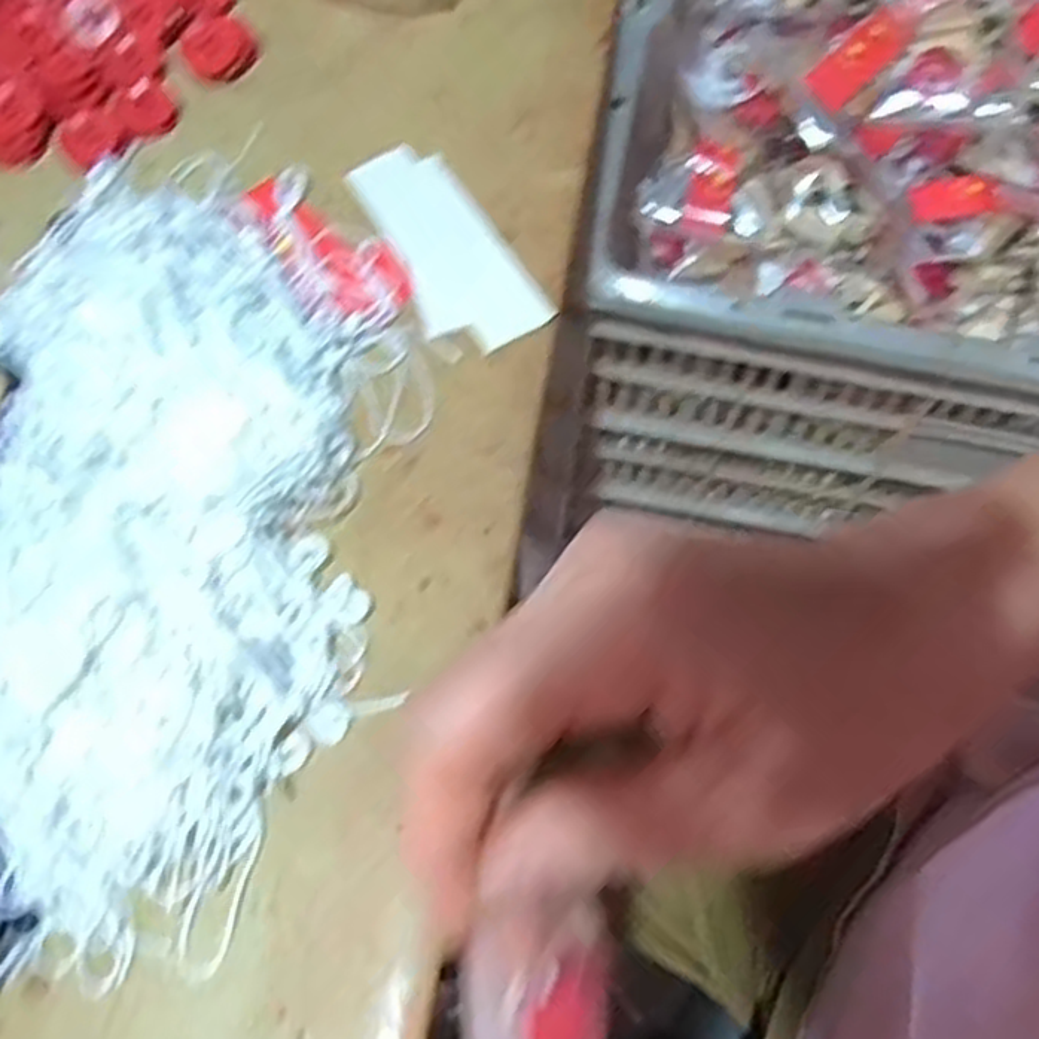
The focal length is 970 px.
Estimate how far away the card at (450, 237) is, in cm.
40.3
